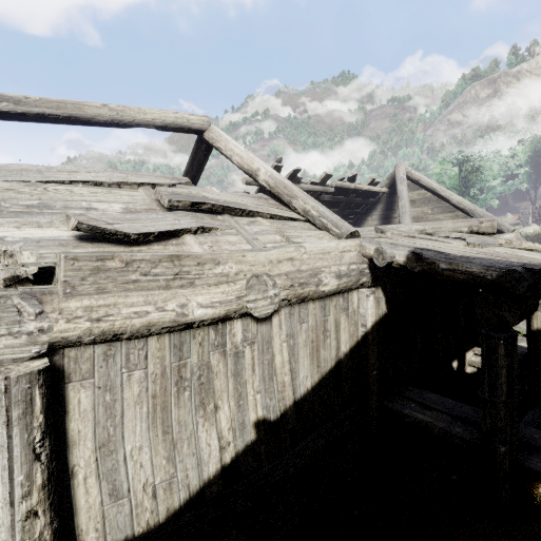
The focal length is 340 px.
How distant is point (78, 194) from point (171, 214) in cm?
117

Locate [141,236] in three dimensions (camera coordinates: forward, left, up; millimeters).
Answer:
(3849, 1392, 354)

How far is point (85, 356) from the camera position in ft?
10.6

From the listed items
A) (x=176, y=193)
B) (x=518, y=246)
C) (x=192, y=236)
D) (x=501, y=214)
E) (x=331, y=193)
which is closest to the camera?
(x=192, y=236)

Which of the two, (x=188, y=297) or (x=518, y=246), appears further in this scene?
(x=518, y=246)

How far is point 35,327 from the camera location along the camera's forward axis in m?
2.93

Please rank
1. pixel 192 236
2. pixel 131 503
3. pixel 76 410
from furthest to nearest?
pixel 192 236, pixel 131 503, pixel 76 410

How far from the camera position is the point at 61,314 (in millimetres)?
3044

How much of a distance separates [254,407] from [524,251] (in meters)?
4.88

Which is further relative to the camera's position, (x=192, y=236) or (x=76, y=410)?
(x=192, y=236)

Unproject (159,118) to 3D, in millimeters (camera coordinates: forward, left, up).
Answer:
(7983, 2425, 3341)

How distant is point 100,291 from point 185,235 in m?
1.33

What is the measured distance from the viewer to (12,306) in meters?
2.86

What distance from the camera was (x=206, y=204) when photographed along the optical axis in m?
5.01

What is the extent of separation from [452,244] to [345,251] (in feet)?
6.39

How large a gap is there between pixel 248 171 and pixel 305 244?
126 inches

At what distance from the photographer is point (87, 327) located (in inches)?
123

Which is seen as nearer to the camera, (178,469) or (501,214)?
(178,469)

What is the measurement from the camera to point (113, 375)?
3345 millimetres

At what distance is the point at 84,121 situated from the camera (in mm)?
7295

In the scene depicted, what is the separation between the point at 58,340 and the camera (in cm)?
304

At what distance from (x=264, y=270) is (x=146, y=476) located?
8.73 ft

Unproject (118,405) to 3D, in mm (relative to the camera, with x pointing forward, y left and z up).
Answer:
(3359, 1485, -1338)
